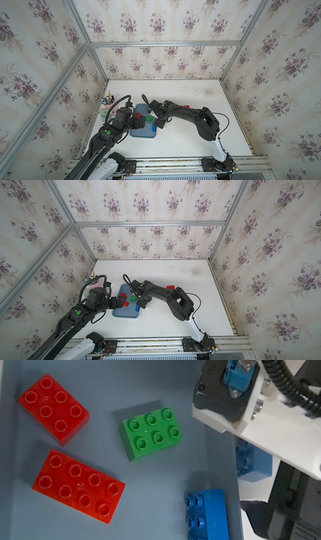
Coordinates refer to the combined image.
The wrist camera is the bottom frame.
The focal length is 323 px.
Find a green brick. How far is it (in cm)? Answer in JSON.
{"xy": [152, 433], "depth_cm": 27.7}
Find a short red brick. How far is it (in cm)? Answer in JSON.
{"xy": [53, 408], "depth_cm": 26.1}
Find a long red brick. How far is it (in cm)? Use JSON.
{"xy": [78, 484], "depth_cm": 24.9}
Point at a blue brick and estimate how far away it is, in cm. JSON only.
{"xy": [207, 522], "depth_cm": 26.3}
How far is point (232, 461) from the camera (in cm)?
27.8
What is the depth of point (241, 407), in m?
0.180
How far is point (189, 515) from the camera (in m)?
0.289
